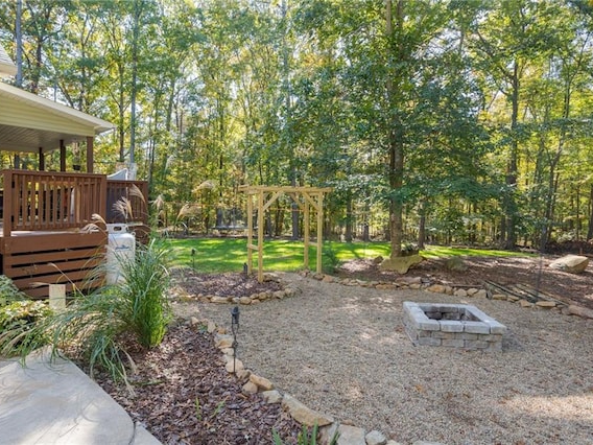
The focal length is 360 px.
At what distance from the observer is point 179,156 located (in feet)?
55.1

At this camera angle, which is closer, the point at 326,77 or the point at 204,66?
the point at 326,77

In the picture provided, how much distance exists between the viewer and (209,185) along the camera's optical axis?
3656mm

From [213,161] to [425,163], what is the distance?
13.0 meters

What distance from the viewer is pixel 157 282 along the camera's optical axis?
3108 millimetres

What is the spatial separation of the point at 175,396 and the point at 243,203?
17.1 m

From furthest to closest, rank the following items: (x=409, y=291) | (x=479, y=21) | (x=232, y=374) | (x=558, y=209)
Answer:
(x=558, y=209) > (x=479, y=21) > (x=409, y=291) > (x=232, y=374)

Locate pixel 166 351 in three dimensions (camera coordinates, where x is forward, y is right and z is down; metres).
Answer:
(3.29, -1.21, 1.20)

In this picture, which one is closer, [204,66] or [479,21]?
[479,21]

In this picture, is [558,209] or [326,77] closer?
[326,77]

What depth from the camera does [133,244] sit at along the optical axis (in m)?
5.24

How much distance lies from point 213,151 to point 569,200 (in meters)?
19.6

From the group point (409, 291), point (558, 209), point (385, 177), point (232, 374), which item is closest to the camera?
point (232, 374)

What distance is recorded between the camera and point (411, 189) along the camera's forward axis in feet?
23.1

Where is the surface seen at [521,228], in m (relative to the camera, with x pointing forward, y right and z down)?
(7.45, 4.59, 0.12)

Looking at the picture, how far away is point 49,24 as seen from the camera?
1437 cm

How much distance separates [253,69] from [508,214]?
48.1 feet

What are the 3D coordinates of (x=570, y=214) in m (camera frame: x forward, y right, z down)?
(20.25, 15.12, -0.44)

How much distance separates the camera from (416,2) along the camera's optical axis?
8.40 metres

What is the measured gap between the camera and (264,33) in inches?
631

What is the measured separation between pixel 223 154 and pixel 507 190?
47.5 feet

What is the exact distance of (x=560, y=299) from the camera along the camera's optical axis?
621 cm

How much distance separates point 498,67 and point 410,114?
9.17 feet
